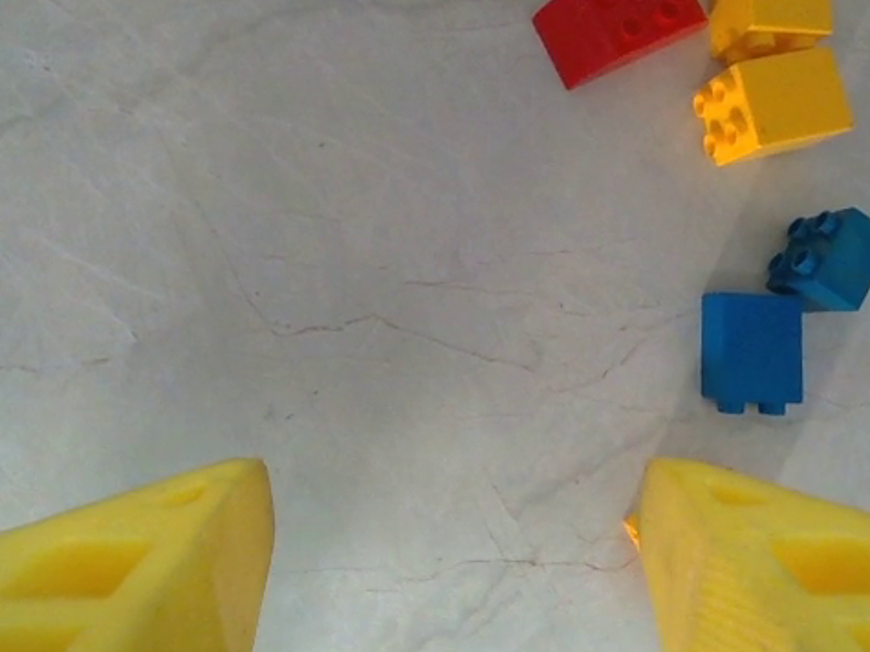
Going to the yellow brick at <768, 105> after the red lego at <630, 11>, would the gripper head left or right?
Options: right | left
right

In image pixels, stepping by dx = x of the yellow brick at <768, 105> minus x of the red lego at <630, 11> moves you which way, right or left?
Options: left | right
right

